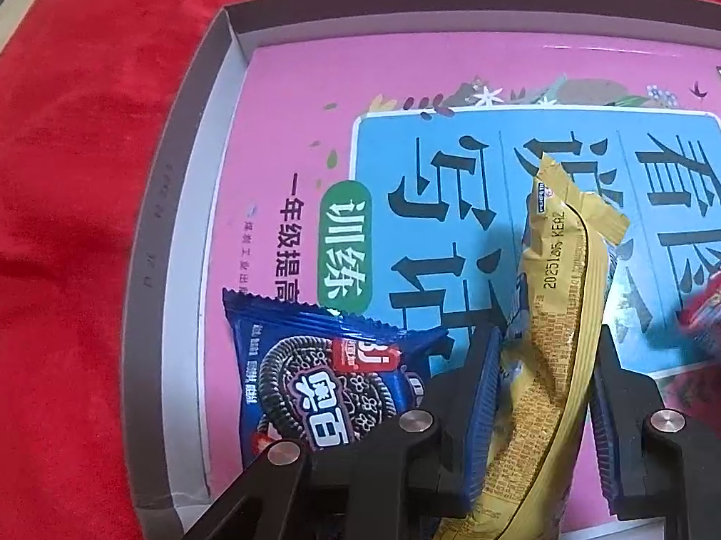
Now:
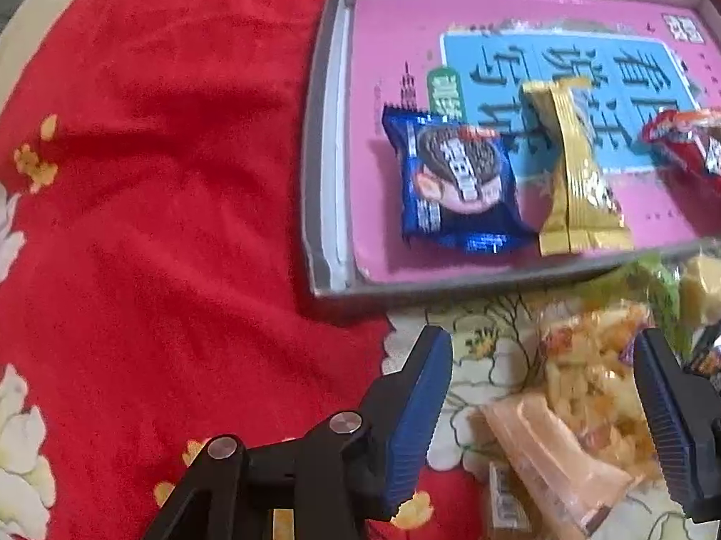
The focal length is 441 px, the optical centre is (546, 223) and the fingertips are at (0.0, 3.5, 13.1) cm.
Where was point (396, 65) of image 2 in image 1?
[280, 180]
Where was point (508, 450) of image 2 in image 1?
out of view
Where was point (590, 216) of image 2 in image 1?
[515, 529]
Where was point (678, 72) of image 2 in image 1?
out of view
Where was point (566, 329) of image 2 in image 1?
out of view
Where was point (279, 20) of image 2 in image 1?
[153, 98]
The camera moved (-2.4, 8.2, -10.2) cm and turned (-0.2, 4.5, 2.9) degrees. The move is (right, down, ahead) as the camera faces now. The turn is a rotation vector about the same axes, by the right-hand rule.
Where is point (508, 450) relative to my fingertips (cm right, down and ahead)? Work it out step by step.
Match in image 1: out of view, so can't triangulate
Depth by eye ≈ 15.0 cm
Right of the camera ≈ -1.5 cm
Down from the camera ≈ 8.6 cm
From the fingertips = (right, down, depth) - fingertips = (-1.5, 8.6, 15.0) - (0.0, 3.5, 13.1) = (-1.5, 5.1, 1.9) cm
Between the fingers? no
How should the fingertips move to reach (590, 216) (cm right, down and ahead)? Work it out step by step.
Match in image 1: (515, 529)
Lens distortion: too large to triangulate
Depth by eye ≈ 19.0 cm
Right of the camera = (x - centre x) * depth / focal length = (590 - 546) * 19.0 / 441 = 1.9 cm
Down from the camera = (y - centre y) * depth / focal length = (216 - 223) * 19.0 / 441 = -0.3 cm
From the fingertips = (right, down, depth) - fingertips = (1.9, -0.3, 19.0) - (0.0, 3.5, 13.1) = (1.9, -3.8, 5.9) cm
Between the fingers? no
